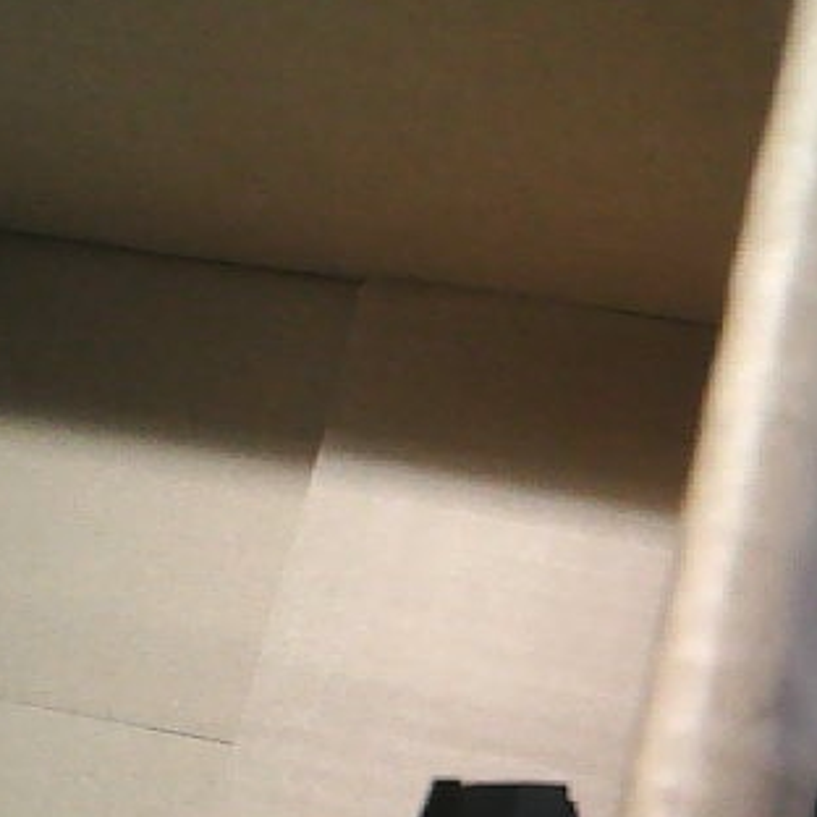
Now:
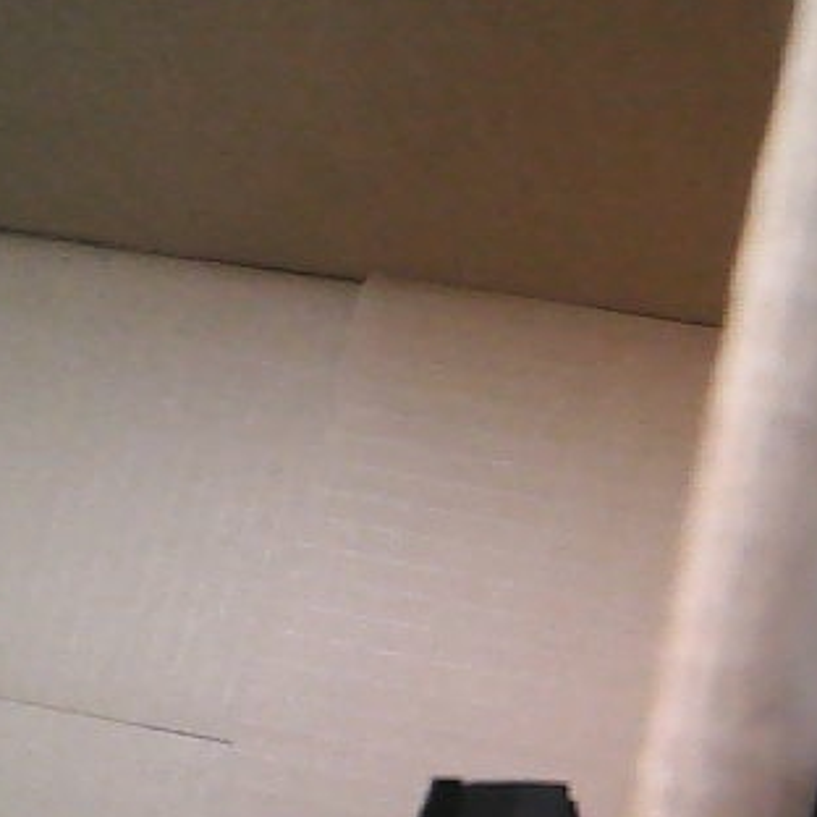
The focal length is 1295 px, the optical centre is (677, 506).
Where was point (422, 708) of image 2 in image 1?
[424, 711]
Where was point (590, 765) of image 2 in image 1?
[590, 764]
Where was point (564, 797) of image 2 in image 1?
on the gripper
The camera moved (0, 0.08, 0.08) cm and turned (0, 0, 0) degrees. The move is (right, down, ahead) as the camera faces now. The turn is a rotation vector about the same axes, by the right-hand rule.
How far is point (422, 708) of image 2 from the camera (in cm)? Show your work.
In image 1: (424, 711)
Lens distortion: small
Corrected for the turn = (424, 711) rotated by (0, 0, 0) degrees = (424, 711)
Disparity in y = 711 - 708 = 3 px, too small to triangulate
Depth ≈ 31.0 cm
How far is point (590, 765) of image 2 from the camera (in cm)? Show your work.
In image 1: (590, 764)
Lens distortion: small
Corrected for the turn = (590, 764) rotated by (0, 0, 0) degrees = (590, 764)
Disparity in y = 764 - 765 = -1 px, too small to triangulate
Depth ≈ 30.7 cm
